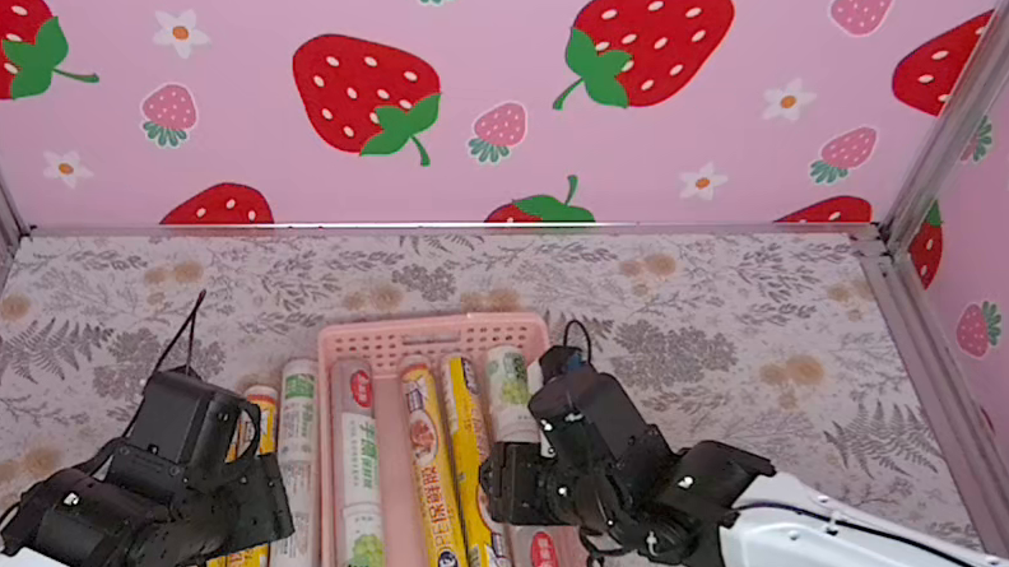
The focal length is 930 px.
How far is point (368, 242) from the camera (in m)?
1.23
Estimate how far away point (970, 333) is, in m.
1.13
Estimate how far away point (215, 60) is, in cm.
108.3
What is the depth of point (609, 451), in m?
0.64
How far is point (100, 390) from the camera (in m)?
1.08
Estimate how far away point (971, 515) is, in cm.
98.7
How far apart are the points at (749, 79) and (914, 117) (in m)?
0.22
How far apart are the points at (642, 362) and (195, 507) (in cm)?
64.4
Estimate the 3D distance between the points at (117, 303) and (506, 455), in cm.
62.3
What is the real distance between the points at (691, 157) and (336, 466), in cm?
60.5
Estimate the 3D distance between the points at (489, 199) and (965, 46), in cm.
57.8
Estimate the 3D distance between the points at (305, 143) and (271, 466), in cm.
54.2
